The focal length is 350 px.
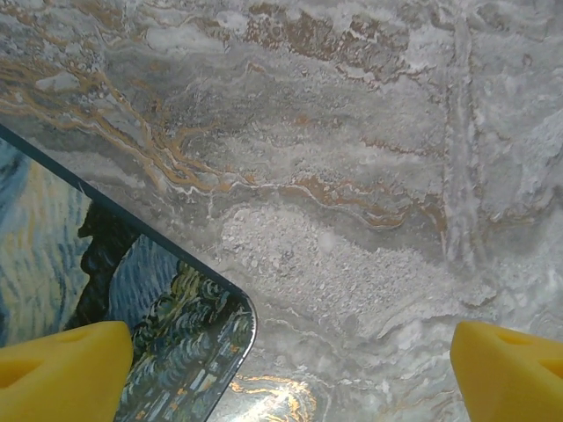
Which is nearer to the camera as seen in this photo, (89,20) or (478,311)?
(89,20)

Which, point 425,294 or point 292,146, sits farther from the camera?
point 425,294

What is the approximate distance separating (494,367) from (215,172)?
0.483 ft

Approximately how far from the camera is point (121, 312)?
0.312 feet

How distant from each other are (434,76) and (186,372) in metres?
0.252

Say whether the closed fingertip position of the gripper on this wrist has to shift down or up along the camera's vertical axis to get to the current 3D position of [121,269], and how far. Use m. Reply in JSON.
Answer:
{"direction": "up", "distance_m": 0.019}

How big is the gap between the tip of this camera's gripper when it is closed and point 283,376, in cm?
11.9

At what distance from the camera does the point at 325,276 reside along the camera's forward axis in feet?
0.686

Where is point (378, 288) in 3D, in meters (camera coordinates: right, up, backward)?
(0.061, -0.051, -0.226)

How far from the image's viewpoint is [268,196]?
19.6 cm

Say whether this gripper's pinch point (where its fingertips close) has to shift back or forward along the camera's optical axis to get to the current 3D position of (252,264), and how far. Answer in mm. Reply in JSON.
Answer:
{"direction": "forward", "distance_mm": 98}

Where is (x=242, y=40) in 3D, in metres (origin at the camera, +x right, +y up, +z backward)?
(-0.024, 0.095, -0.192)

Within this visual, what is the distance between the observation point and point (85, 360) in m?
0.074

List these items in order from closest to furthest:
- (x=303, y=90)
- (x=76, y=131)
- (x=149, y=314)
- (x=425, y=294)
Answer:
(x=149, y=314)
(x=76, y=131)
(x=303, y=90)
(x=425, y=294)

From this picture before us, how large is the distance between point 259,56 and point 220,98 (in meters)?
0.036

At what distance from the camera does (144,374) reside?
0.097 m

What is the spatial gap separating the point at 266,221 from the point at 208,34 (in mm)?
106

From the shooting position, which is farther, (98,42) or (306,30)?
(306,30)

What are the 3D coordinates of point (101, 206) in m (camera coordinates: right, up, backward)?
(-0.050, 0.001, -0.094)

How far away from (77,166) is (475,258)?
0.272m

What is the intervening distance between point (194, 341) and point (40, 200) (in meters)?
0.057

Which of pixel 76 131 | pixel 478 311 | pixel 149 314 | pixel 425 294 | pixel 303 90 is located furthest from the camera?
pixel 478 311

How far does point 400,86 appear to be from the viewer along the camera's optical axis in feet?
0.784

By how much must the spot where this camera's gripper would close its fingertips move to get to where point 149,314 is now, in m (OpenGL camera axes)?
(-0.040, 0.006, -0.005)

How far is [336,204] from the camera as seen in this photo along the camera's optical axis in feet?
0.702

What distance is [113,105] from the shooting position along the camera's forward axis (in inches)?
6.45

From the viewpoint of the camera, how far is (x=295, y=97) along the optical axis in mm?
205
